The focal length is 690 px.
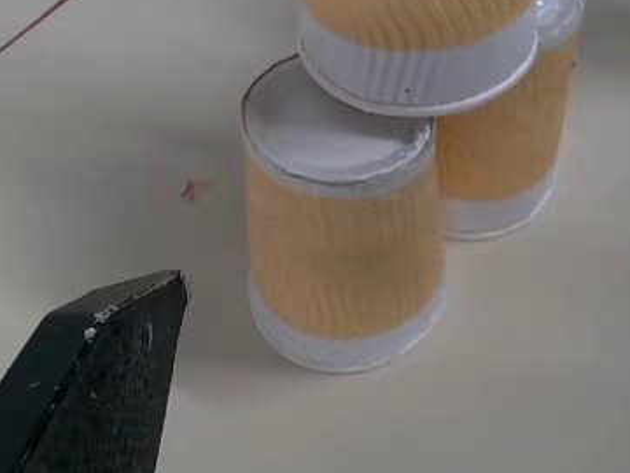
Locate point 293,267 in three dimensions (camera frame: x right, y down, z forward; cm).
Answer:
(-0.6, 0.9, 19.5)

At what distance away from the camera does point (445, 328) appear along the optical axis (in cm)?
23.4

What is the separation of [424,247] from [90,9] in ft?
0.757

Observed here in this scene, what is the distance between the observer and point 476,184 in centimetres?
23.7

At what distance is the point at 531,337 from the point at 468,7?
119mm

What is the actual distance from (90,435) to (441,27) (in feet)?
0.418

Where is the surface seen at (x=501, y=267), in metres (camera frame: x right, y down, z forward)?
(0.068, 0.011, 0.248)

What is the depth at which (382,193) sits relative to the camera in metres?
0.179

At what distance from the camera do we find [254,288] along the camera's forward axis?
22.4cm

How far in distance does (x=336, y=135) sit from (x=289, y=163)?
0.58 inches

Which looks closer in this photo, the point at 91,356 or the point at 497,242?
the point at 91,356

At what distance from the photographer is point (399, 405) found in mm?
219

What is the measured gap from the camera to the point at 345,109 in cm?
18.4

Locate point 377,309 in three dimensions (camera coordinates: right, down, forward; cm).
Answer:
(1.9, 2.2, 21.1)

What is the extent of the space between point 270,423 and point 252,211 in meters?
0.070

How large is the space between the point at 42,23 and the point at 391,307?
23.7 centimetres

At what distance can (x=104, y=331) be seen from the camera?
7.4 centimetres

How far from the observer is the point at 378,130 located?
18.0cm

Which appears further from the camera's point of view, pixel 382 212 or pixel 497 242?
pixel 497 242

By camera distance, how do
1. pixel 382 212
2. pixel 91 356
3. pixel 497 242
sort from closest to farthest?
pixel 91 356 → pixel 382 212 → pixel 497 242

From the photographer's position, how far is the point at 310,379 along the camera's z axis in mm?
226

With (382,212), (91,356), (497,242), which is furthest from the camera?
(497,242)
